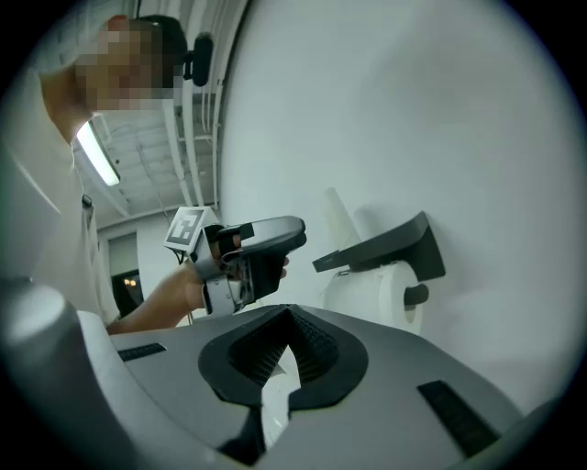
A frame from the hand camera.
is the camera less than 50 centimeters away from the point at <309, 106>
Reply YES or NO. YES
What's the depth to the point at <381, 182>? 18.4 centimeters
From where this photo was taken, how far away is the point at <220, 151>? 124.8 centimeters
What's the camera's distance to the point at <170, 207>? 170.7 centimeters
